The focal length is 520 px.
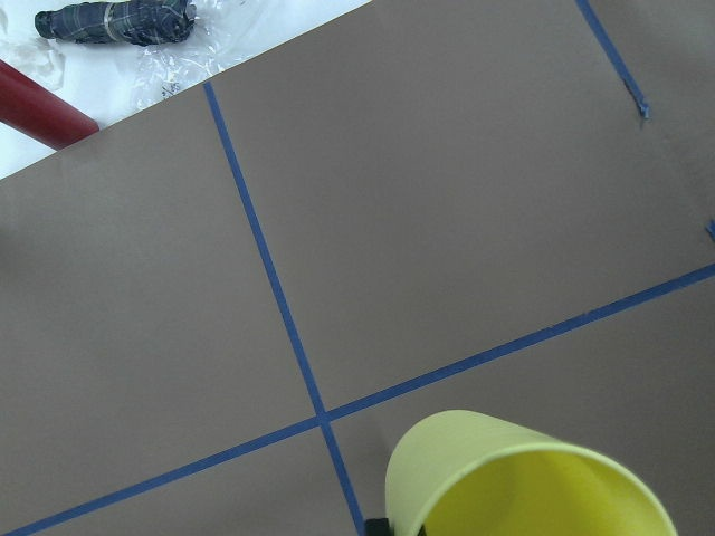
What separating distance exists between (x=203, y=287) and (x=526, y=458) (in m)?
0.416

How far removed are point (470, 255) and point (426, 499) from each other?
1.240ft

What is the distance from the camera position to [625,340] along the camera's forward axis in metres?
0.465

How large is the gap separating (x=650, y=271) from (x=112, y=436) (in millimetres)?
556

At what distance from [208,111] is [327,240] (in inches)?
8.27

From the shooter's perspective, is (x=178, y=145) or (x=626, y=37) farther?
(x=178, y=145)

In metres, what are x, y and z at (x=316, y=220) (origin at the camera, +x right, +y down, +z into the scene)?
(-0.043, -0.053, 0.541)

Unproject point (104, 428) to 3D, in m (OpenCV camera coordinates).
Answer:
(-0.268, 0.166, 0.549)

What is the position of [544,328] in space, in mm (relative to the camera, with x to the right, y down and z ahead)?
(172, 53, 480)

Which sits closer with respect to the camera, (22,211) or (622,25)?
(622,25)

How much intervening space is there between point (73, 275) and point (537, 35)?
0.563 metres

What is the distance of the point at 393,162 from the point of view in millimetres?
535

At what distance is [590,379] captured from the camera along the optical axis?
465mm

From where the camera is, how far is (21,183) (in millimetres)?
620

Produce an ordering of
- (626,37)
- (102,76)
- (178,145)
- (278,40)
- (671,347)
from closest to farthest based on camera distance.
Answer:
(671,347)
(626,37)
(178,145)
(278,40)
(102,76)

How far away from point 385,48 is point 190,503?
512mm

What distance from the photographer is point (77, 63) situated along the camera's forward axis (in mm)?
756

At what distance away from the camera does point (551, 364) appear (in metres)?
0.473

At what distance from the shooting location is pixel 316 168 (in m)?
0.551

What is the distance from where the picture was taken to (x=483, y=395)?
1.577ft

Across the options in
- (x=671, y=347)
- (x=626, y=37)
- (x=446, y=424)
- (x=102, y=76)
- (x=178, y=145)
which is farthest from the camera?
(x=102, y=76)

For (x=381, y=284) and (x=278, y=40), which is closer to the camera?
(x=381, y=284)

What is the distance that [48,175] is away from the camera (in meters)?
0.614
